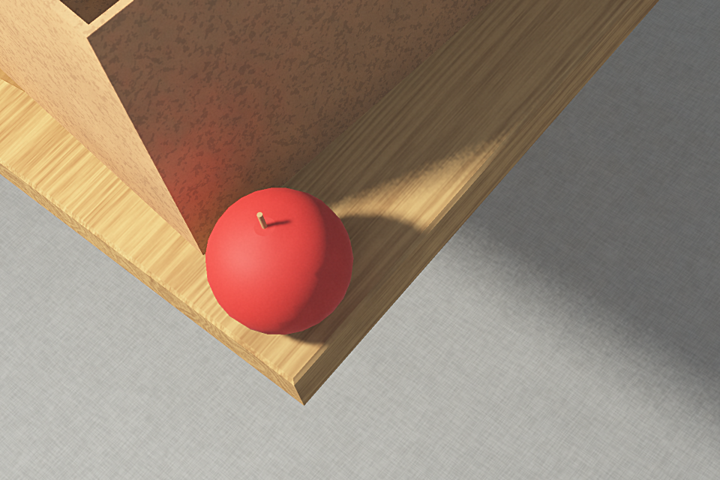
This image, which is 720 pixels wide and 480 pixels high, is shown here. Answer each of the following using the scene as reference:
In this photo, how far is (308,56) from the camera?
0.572 metres

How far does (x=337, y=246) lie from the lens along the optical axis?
1.784ft

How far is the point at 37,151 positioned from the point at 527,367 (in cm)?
71.8

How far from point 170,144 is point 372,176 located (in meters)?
0.120

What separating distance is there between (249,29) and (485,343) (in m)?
0.798

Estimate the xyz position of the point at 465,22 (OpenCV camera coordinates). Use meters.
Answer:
(0.057, -0.117, 0.656)

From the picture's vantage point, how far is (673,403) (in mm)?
1216

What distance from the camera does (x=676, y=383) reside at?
4.023 ft

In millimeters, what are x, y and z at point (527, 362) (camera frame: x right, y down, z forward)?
(174, 128, 1262)

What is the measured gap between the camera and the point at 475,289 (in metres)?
1.315

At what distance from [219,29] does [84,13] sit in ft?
0.702

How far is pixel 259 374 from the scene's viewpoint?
51.29 inches

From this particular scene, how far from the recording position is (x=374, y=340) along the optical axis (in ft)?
4.274

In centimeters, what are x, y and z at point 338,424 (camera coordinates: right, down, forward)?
(-2.2, 19.1, 126.0)

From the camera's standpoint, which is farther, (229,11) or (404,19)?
(404,19)

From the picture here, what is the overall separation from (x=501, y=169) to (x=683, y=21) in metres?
0.912

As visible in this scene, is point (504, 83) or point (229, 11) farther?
point (504, 83)

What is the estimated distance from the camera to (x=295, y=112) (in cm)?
59.2

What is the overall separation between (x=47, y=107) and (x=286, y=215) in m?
0.192

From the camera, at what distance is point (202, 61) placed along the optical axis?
20.46 inches
